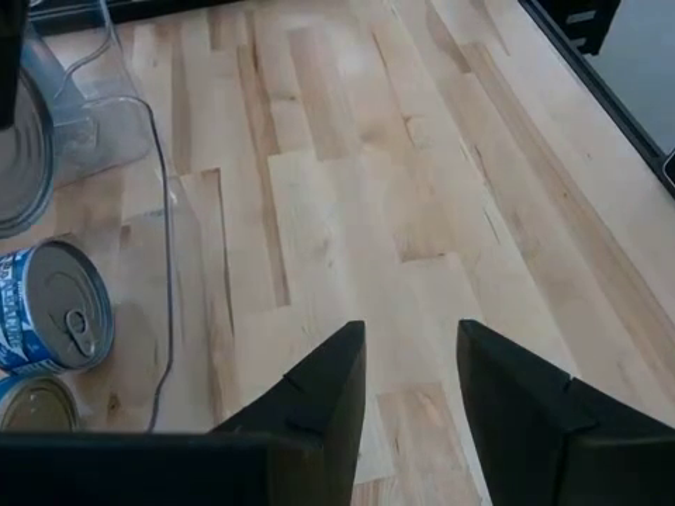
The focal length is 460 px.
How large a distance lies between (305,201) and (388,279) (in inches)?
4.08

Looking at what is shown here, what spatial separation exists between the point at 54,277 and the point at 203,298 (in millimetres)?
96

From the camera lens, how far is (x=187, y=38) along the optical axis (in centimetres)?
54.4

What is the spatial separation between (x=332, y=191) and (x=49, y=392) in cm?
24.2

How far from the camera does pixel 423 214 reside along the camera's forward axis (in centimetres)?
36.9

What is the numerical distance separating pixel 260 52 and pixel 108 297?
317mm

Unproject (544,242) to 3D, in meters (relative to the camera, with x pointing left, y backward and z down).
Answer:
(-0.161, -0.341, -0.008)

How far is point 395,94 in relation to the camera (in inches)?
17.87

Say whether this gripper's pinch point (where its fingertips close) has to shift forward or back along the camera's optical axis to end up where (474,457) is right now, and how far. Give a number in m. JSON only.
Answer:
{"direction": "forward", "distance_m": 0.159}

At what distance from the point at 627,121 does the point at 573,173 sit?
0.09 metres

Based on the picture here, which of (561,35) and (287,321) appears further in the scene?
(561,35)

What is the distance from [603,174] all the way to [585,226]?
0.06m

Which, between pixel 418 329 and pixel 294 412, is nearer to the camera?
pixel 294 412

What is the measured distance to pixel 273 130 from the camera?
44.4cm

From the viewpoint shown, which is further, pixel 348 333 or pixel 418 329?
pixel 418 329

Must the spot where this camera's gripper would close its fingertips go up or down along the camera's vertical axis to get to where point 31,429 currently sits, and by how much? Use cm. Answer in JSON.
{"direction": "down", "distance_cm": 7.3}

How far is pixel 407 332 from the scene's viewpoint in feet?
1.04

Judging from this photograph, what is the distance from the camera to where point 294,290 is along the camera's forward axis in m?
0.35

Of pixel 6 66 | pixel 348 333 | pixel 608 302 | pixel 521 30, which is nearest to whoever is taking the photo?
pixel 348 333

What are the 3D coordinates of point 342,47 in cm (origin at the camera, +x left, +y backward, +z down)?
(-0.6, -50.6, -22.8)

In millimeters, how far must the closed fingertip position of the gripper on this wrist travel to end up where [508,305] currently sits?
234

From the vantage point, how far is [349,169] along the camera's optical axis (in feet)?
1.33

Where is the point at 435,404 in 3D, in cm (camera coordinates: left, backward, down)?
(-6.3, -28.8, 9.7)

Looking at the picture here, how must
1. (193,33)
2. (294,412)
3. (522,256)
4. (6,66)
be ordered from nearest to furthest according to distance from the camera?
(294,412), (6,66), (522,256), (193,33)

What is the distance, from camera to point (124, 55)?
1.767ft

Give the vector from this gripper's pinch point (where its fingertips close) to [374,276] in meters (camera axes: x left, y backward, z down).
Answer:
(-0.010, -0.236, -0.002)

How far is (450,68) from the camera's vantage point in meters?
0.47
